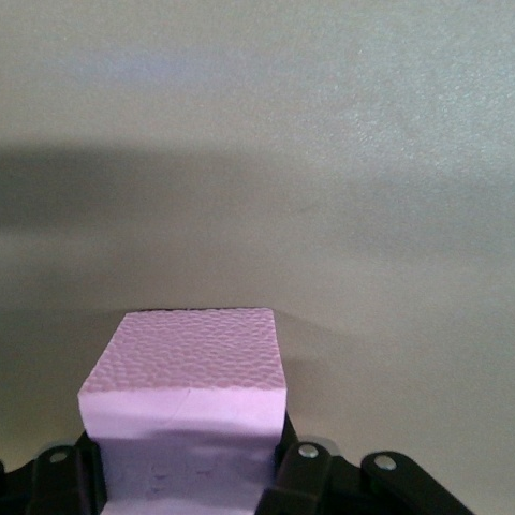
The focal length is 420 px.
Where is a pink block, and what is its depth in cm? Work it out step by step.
Pixel: (182, 397)
Edges: (81, 411), (284, 411)
Span in pixels = 284 - 81 = 203 px
True span ≈ 5.7 cm
Distance = focal length × true span / span in pixels = 420 × 5.7 / 203 = 11.8 cm
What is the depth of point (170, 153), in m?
0.158
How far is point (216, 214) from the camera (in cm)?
16.2
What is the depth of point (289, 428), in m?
0.129
